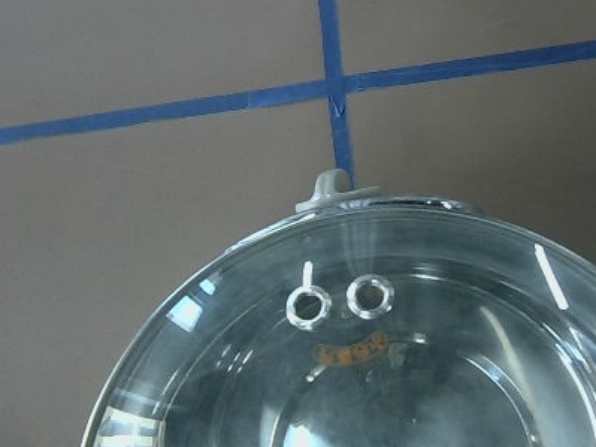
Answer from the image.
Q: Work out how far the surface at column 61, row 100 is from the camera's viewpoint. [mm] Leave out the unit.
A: 424
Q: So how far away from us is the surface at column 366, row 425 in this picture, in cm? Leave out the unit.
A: 32.6
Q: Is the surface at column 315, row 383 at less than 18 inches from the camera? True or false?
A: True.
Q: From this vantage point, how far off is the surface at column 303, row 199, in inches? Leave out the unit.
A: 15.5
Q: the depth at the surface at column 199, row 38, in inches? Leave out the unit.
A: 16.2
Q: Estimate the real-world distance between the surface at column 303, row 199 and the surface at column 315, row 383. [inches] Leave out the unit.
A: 4.4
